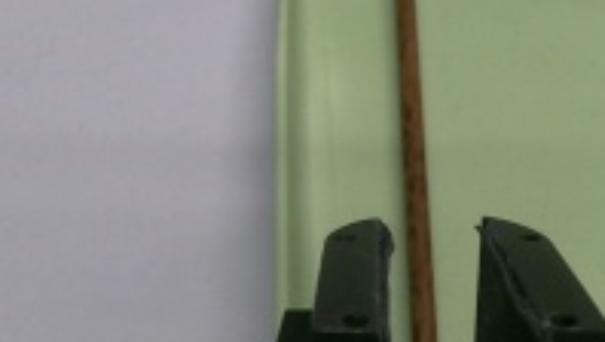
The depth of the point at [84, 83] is eight inches.
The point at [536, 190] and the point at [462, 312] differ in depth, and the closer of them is the point at [462, 312].
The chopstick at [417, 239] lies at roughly six inches from the camera.
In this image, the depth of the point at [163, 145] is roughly seven inches.
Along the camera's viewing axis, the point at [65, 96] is seven inches out.
